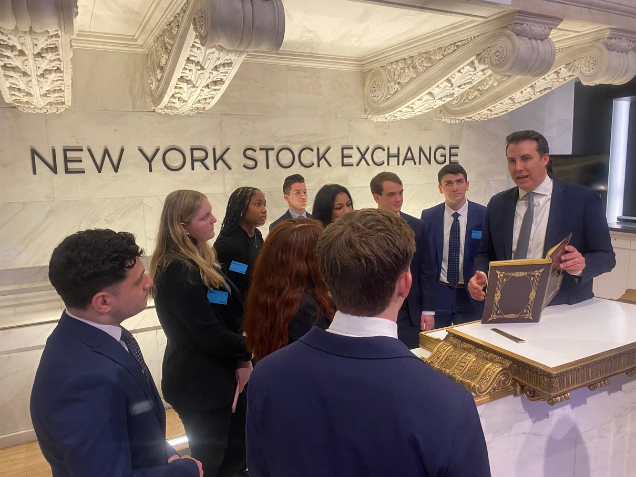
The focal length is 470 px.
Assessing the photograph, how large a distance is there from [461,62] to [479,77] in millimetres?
372

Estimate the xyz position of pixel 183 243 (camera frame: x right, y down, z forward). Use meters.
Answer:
(-0.68, 0.03, 2.39)

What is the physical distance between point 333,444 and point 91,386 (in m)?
0.69

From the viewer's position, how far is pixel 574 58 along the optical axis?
396 cm

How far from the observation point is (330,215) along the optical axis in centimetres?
349

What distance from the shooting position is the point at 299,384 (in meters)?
1.02

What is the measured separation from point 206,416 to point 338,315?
1.66 meters

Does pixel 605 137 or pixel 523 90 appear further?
pixel 605 137

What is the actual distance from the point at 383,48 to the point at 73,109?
2.74 meters

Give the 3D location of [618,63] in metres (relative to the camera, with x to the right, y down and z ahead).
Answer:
(2.43, -1.41, 3.79)

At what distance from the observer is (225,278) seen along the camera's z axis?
2.58m

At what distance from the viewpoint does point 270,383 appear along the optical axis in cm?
107

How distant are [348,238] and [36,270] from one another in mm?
3546

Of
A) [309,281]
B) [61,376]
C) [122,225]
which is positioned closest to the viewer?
[61,376]

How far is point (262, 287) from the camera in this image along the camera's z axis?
175 cm

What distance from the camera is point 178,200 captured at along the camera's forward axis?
8.07ft

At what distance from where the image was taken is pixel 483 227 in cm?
297

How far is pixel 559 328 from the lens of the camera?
2.00 meters

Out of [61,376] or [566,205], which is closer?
[61,376]

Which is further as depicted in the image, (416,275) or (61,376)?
(416,275)

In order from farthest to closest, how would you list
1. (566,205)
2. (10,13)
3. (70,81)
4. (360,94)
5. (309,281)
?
(360,94) > (70,81) > (566,205) > (10,13) > (309,281)

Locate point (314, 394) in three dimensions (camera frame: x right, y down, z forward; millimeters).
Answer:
(-8, 331, 996)

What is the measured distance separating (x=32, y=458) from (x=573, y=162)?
6.53 meters
